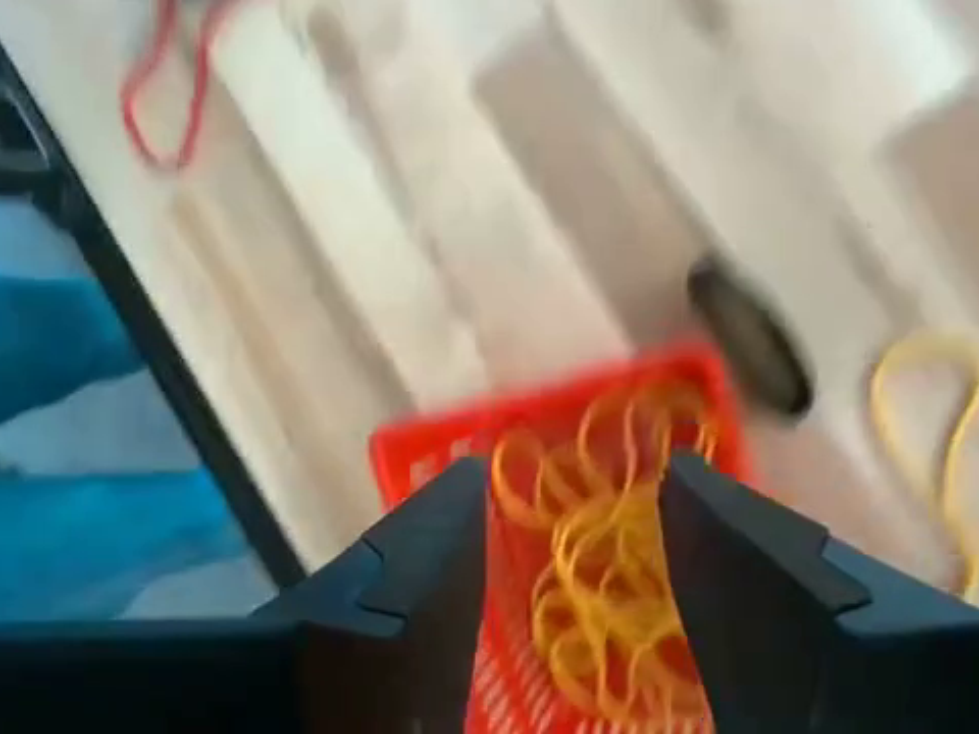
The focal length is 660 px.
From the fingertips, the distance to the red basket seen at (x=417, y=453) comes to 12.7 centimeters.
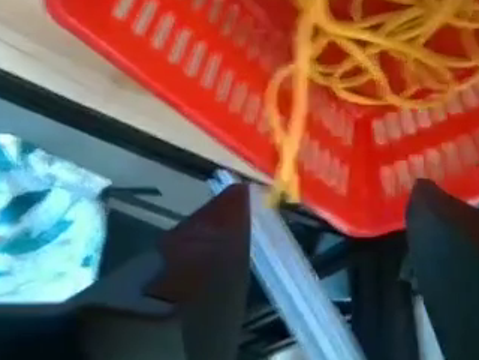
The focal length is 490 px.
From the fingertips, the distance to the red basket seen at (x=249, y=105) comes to 7.3 centimeters.
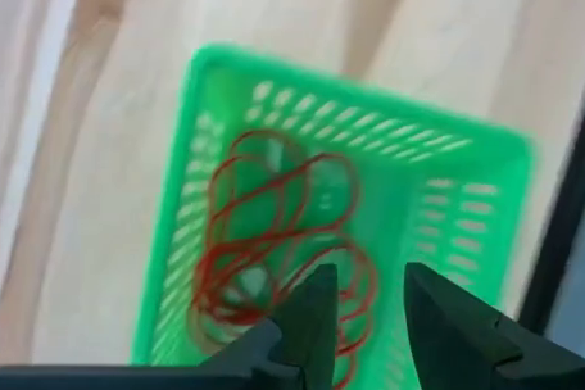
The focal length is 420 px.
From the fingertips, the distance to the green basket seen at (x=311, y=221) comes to 7.5 centimeters.
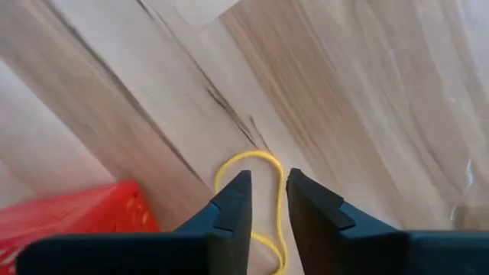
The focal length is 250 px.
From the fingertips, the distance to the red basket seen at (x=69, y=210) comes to 9.4 centimeters.
